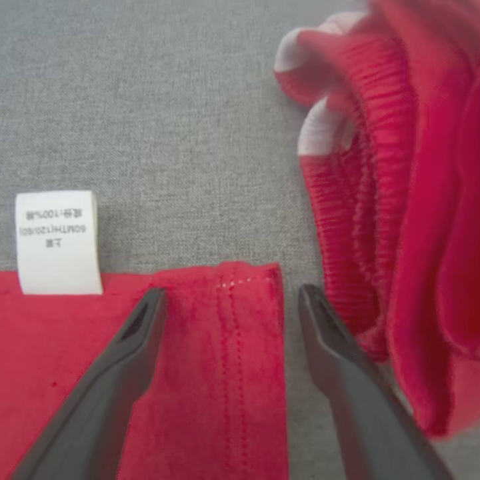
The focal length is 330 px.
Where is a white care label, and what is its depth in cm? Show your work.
Pixel: (59, 243)
Edges: (53, 190), (60, 294)
Size in the image = √((60 - 53)² + (294 - 190)²) = 104 px
Real size ≈ 3.7 cm
Distance = focal length · real size / size in the image = 330 · 3.7 / 104 = 11.7 cm
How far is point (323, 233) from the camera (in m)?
0.118
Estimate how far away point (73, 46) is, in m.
0.166
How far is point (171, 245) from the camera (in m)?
0.126
